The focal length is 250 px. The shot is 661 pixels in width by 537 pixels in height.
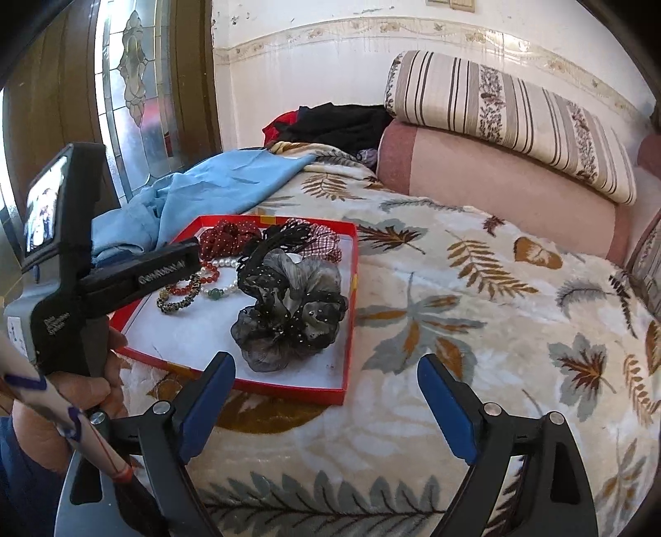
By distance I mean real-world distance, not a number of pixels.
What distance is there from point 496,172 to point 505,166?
0.102 ft

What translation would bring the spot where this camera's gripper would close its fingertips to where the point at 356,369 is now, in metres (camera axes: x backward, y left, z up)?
(-0.089, -0.026, -0.039)

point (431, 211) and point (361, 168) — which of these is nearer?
point (431, 211)

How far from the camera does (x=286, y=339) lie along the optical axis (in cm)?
20.2

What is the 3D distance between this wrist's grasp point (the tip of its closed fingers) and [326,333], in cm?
6.2

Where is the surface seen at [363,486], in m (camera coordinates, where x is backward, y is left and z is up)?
(-0.137, -0.026, -0.143)

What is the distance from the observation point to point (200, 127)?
3.022 ft

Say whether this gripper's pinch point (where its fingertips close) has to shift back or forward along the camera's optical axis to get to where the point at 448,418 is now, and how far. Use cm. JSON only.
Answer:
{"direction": "back", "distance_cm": 5.1}

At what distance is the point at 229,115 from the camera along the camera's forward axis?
3.276 feet

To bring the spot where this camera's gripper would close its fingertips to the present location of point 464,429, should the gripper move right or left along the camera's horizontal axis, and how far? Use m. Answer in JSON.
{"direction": "right", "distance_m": 0.045}

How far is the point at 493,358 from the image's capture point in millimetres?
220

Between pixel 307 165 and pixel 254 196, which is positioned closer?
pixel 254 196

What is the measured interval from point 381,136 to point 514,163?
0.38 m

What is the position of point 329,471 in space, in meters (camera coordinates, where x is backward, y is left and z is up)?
(-0.147, -0.002, -0.134)

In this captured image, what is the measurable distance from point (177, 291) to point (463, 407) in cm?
30.5

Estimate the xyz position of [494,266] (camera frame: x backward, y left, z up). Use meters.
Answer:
(-0.336, -0.265, 0.030)

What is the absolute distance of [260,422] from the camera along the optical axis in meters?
0.17

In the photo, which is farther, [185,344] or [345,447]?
[185,344]

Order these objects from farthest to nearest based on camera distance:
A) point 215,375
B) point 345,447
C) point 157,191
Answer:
point 157,191 > point 345,447 > point 215,375

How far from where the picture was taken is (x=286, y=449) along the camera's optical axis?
15.9cm

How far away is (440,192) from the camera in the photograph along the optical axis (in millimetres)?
550

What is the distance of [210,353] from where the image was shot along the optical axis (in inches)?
8.65

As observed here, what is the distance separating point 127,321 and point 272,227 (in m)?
0.22

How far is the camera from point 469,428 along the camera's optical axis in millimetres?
63

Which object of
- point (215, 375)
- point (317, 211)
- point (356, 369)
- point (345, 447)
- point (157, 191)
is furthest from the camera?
point (157, 191)

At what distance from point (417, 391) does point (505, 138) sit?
0.56 meters

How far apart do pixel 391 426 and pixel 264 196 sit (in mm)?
474
